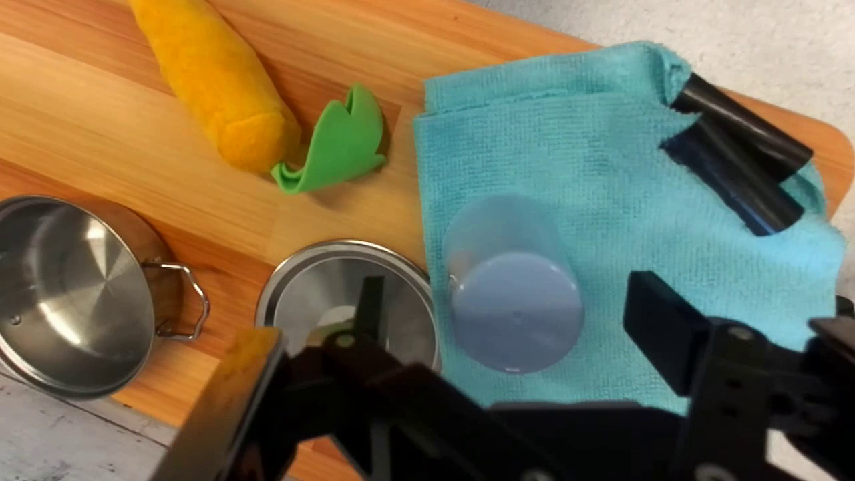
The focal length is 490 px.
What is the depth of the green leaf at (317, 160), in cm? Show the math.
Real size ~ 5.1 cm
Edge pixels: (280, 188), (382, 114)
Apparent size = sqrt((382 - 280)**2 + (188 - 114)**2) = 126 px
Depth = focal length * real size / apparent size = 490 * 5.1 / 126 = 19.8 cm
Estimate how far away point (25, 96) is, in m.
0.238
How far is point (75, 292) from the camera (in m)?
0.254
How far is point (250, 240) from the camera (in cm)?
23.6
